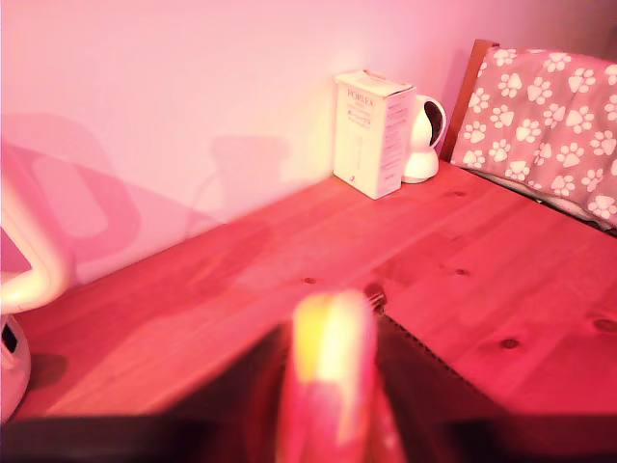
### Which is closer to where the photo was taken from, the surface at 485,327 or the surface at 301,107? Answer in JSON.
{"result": "surface at 485,327"}

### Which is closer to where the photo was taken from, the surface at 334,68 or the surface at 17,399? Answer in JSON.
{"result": "surface at 17,399"}

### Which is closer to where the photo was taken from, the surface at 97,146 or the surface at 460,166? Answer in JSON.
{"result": "surface at 97,146"}

